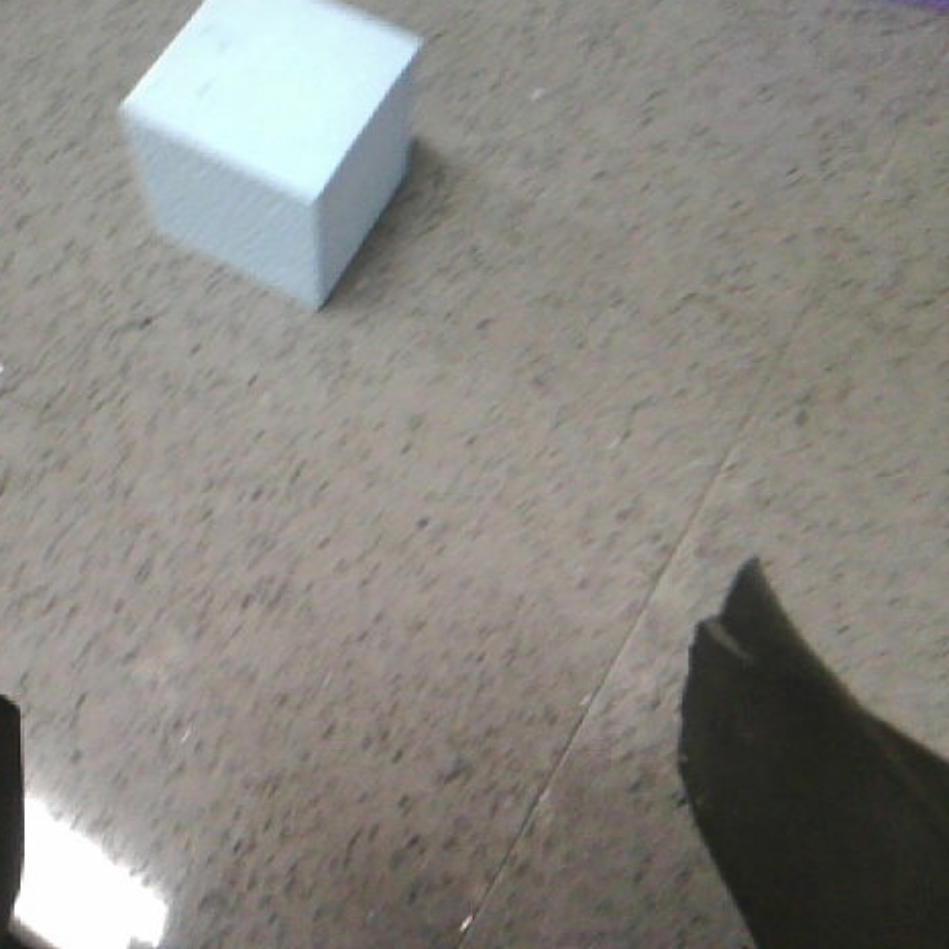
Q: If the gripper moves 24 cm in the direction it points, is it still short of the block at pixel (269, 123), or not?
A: No
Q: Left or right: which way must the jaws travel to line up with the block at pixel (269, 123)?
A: Left
